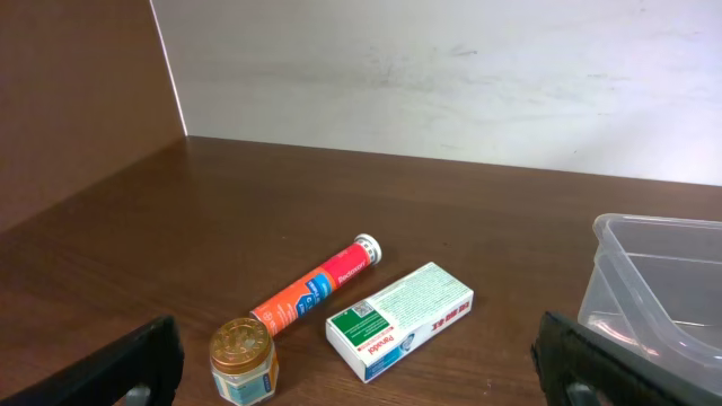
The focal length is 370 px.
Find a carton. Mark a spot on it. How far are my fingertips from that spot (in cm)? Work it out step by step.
Where the fingertips would meet: at (358, 333), depth ~ 9.5 cm
Carton: at (402, 319), depth ~ 28.5 cm
Ahead = object depth - fingertip depth = 28.5 - 9.5 = 19.0 cm
Right of the fingertips ~ 3.2 cm
Down from the fingertips ~ 5.6 cm
Total distance = sqrt(ahead**2 + right**2 + down**2) = sqrt(19.0**2 + 3.2**2 + 5.6**2) = 20.1 cm
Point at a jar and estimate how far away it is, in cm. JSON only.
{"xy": [241, 361], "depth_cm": 22.9}
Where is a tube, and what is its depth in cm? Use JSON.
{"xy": [316, 287], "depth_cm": 32.2}
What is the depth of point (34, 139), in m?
0.48
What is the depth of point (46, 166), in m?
0.50
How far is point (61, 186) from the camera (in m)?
0.52
